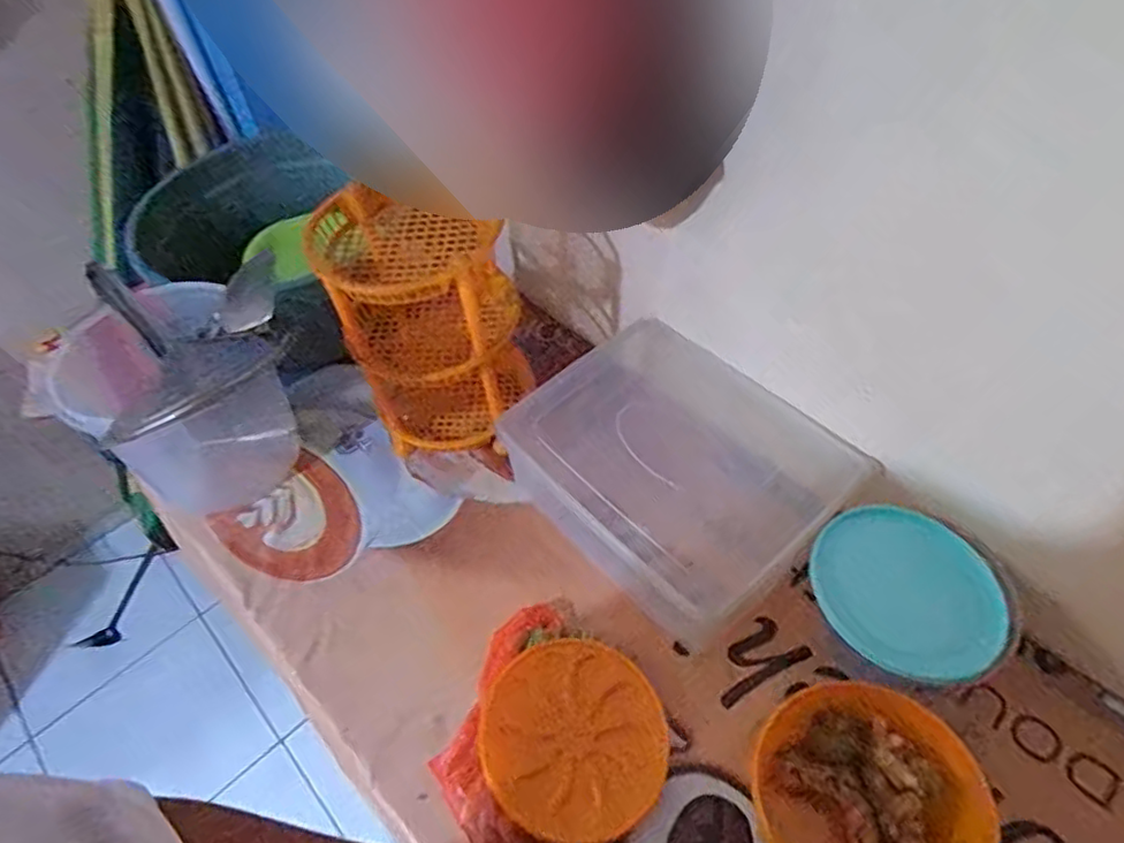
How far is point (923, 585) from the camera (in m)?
0.684
